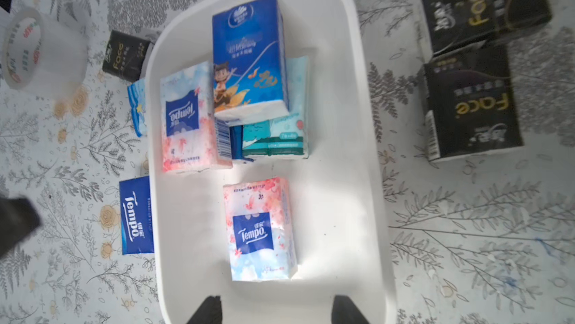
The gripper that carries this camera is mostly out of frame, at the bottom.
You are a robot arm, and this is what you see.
Give me the fingertip distance to the tape roll. Give it in cm.
=> 37.9
